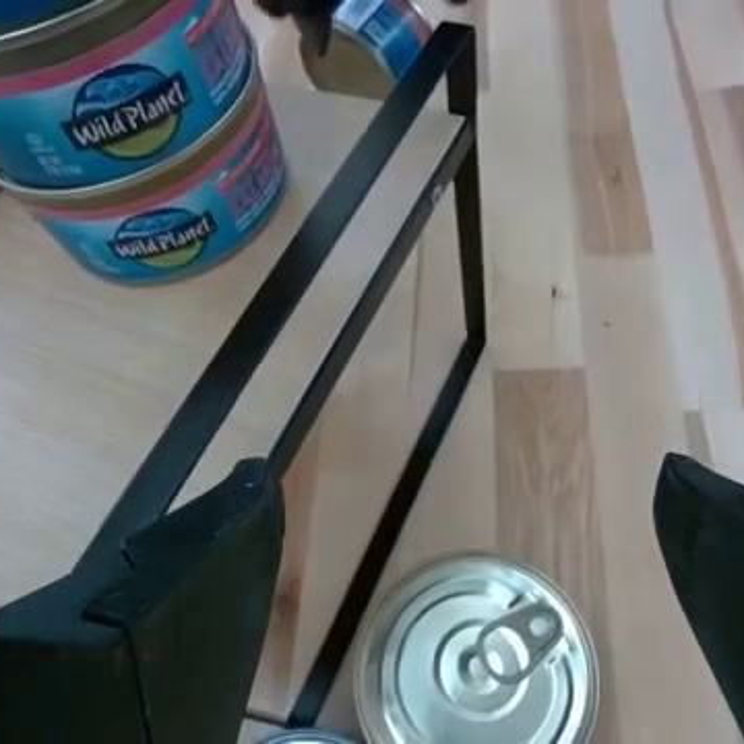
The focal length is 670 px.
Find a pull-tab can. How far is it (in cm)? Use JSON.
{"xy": [484, 652], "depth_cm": 24.2}
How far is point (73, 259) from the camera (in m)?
0.217
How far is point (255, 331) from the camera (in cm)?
15.0
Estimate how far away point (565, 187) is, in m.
0.404
